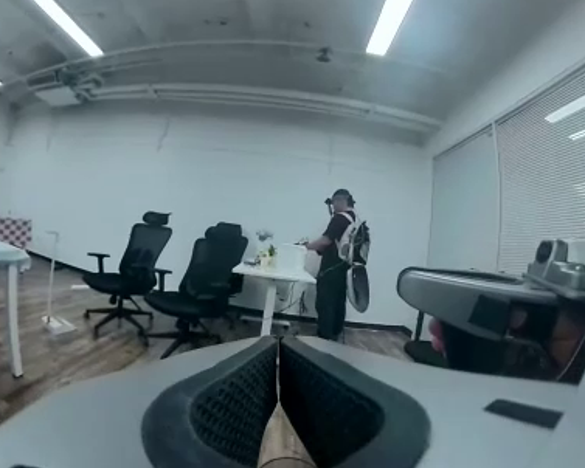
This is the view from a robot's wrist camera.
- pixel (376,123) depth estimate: 3.14 m.
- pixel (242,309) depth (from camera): 2.95 m.
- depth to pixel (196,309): 1.50 m.
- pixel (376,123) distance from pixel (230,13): 2.51 m.
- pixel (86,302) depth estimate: 1.97 m.
